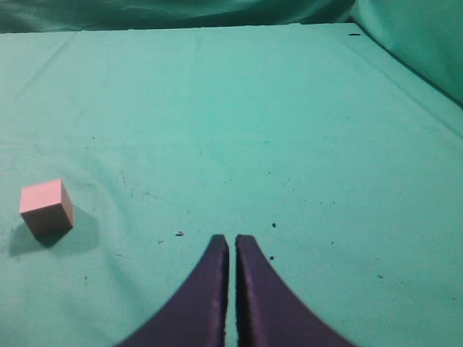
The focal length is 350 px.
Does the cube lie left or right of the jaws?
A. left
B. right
A
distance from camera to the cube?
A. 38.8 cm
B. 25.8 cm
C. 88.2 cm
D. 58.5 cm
B
